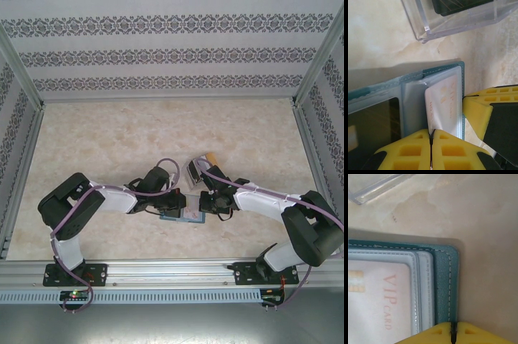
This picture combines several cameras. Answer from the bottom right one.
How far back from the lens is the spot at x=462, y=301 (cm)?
around 9.0 cm
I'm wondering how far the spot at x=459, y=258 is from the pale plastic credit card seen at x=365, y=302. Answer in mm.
around 52 mm
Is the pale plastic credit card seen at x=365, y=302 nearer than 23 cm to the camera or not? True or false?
true
